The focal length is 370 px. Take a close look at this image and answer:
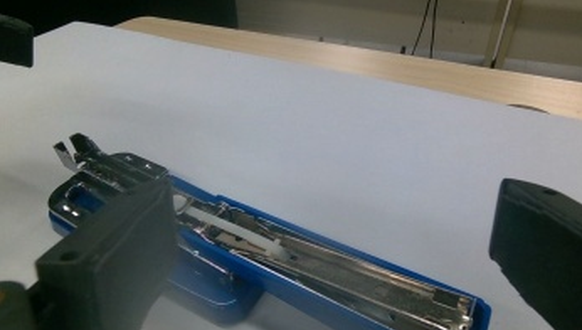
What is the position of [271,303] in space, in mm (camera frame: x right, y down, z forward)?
(-8, 59, 154)

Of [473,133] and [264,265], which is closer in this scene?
[264,265]

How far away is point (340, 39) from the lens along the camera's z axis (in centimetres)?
141.0

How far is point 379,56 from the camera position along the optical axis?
382 millimetres

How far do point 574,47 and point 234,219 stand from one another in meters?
1.35

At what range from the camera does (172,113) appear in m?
0.29

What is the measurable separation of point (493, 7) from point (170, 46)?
1130 millimetres

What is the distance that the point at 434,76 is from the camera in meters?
0.34

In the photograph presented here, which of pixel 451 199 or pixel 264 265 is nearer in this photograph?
pixel 264 265

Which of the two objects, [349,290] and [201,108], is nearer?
[349,290]

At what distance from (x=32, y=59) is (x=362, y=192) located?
196mm

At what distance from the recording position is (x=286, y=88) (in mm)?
300

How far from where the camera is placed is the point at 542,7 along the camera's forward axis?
42.48 inches

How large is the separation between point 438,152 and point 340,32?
1275mm

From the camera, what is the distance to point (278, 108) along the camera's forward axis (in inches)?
10.89

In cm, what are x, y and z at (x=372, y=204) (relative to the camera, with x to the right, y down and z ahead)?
(4.3, 2.1, 19.2)

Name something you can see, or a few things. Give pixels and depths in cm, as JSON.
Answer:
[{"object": "stapler", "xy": [281, 265], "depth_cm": 13.1}]

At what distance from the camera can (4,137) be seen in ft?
0.93
